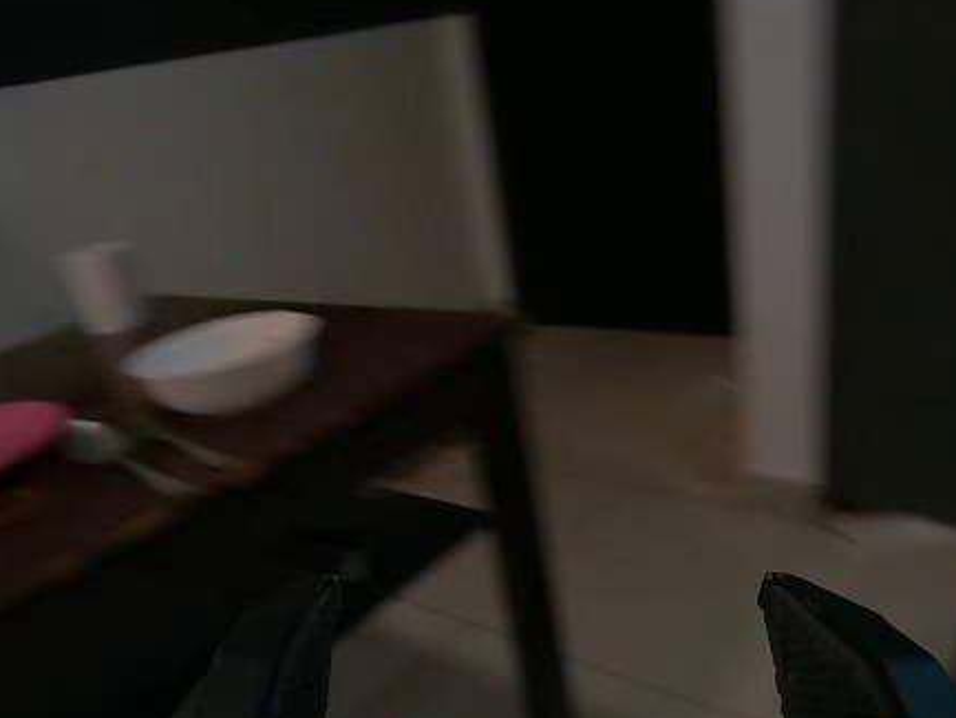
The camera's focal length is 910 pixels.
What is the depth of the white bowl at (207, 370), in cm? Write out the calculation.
True size ≈ 14.0 cm
Edge pixels: (147, 391), (317, 334)
Apparent size = sqrt((317 - 147)^2 + (391 - 334)^2) = 179 px
Distance = focal length * true size / apparent size = 910 * 14.0 / 179 = 71.2 cm
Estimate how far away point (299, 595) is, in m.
0.103
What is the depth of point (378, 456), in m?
0.704
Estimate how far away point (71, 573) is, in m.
0.526
